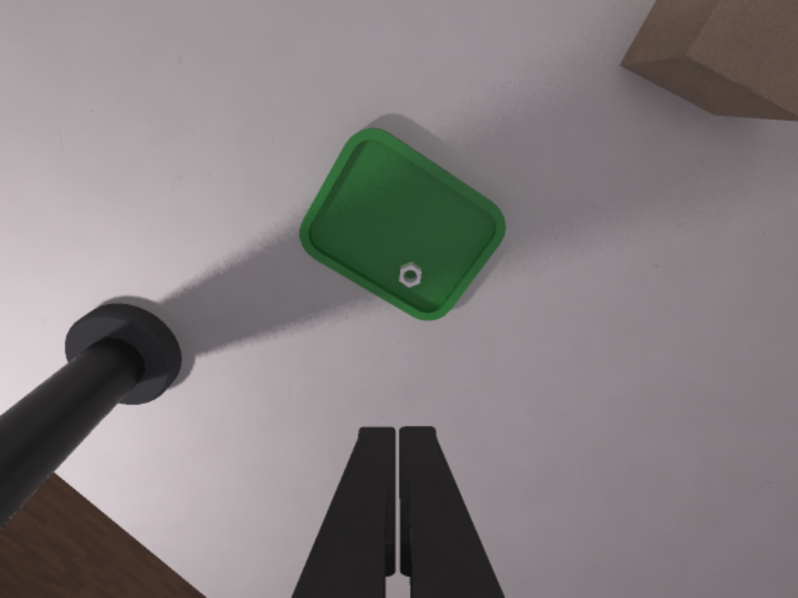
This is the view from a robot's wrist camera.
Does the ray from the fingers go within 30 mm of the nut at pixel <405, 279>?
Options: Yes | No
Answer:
No
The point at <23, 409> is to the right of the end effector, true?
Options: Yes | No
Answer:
No
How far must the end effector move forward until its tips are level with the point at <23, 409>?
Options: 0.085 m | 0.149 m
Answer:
0.149 m
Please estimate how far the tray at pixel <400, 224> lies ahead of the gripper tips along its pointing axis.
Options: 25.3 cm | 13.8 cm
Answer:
25.3 cm
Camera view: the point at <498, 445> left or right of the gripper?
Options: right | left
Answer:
right
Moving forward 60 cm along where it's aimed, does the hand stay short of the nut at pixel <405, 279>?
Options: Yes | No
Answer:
No
